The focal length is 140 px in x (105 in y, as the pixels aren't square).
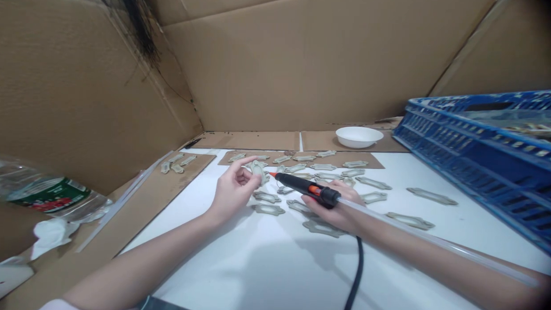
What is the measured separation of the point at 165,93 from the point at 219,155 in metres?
0.311

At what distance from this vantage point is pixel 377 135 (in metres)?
0.431

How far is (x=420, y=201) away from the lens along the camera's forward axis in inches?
11.26

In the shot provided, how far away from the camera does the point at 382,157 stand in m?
0.415

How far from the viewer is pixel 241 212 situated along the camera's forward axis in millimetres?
267

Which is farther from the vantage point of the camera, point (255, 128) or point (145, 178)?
point (255, 128)

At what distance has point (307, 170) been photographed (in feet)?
1.203

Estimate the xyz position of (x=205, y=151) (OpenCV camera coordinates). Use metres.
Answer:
(-0.251, -0.016, 0.472)

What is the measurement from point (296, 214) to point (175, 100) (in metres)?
0.581

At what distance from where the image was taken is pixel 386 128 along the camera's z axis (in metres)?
0.571

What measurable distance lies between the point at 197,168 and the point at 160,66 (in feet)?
1.355

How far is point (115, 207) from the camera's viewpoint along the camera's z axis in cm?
26.9

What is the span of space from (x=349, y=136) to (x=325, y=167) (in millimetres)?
156

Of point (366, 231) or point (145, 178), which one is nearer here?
point (366, 231)

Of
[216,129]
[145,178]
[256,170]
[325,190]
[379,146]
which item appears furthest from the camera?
[216,129]

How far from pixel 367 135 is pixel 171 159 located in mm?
599

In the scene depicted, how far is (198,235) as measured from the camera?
178 millimetres

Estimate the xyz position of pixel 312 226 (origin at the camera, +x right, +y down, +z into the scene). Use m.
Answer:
(0.060, 0.156, 0.242)

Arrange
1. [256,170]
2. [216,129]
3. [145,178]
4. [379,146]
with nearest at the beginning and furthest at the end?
1. [256,170]
2. [145,178]
3. [379,146]
4. [216,129]

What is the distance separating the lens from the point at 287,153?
17.34 inches

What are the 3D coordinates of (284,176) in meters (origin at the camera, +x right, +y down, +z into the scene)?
(0.012, 0.047, 0.230)

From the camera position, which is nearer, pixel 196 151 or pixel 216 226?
pixel 216 226

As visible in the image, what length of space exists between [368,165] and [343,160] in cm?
5.5
